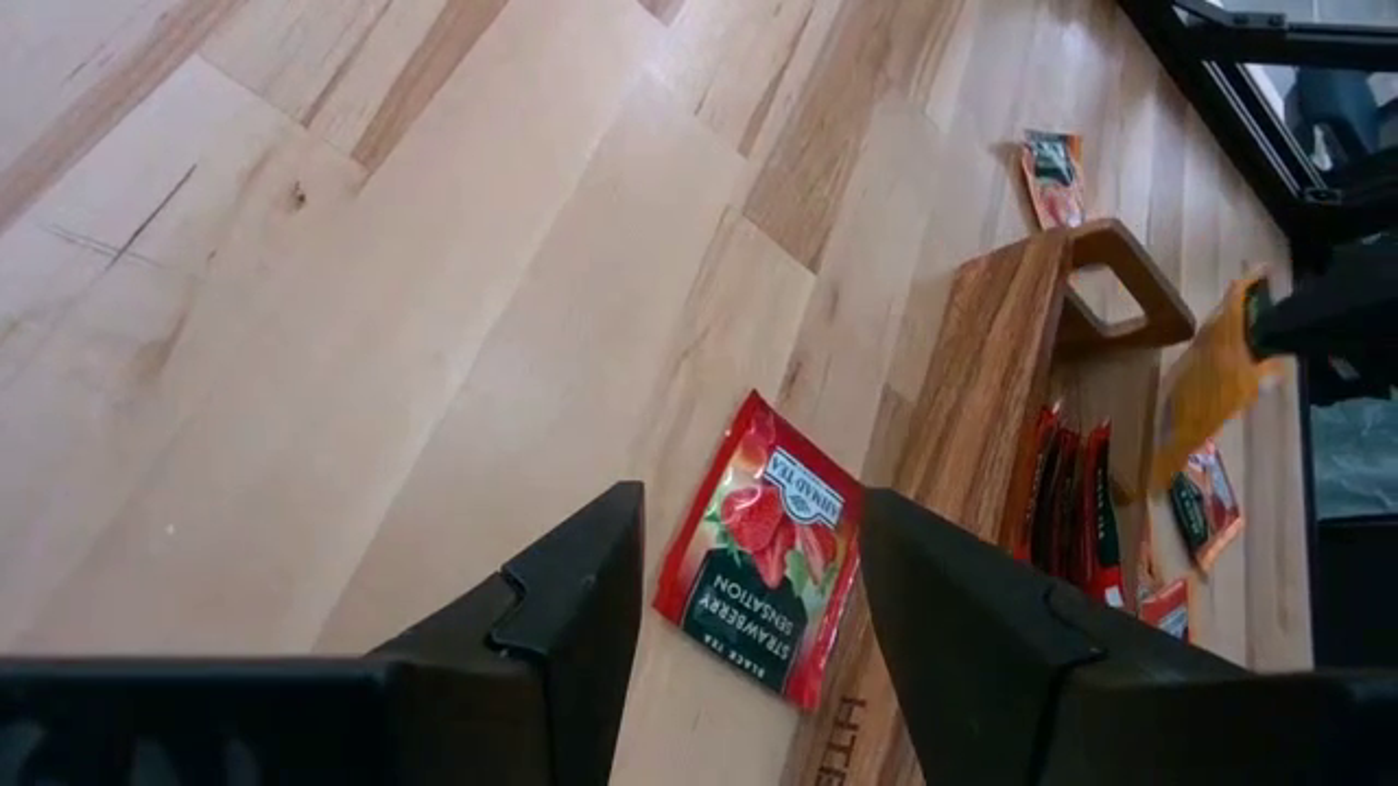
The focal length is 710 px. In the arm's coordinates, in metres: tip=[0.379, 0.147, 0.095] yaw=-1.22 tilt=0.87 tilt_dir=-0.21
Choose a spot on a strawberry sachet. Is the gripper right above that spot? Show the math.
Strawberry sachet: at (763, 544)
Spot straight below the gripper: (557, 577)
Gap right in the image ≈ 0.063 m
Gap up in the image ≈ 0.013 m
Image right, in the arm's axes = (cos(yaw), sin(yaw)) = (cos(-1.22), sin(-1.22)) = (0.344, -0.939)
Image up, in the arm's axes = (-sin(yaw), cos(yaw)) = (0.939, 0.344)
Move = gap right × image right + gap up × image up = 0.063 × (0.344, -0.939) + 0.013 × (0.939, 0.344) = (0.034, -0.055) m
New position = tip + move = (0.379, 0.147) + (0.034, -0.055) = (0.413, 0.092) m
Distance to move = √(0.034² + (-0.055)²) = 0.065 m
Lined up (within 0.02 m)? 0.065 ≥ 0.02, so no
